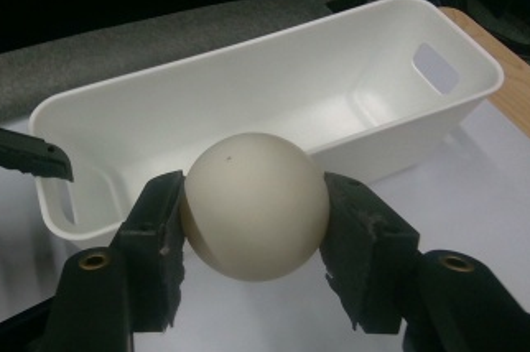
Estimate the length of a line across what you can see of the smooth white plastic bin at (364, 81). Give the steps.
Real span ≈ 27.5 cm
Opposite edges: (38, 188), (490, 57)
Span in the image = √((490 - 38)² + (188 - 57)²) = 471 px
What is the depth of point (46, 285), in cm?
25.3
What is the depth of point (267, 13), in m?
1.299
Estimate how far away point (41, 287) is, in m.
0.252
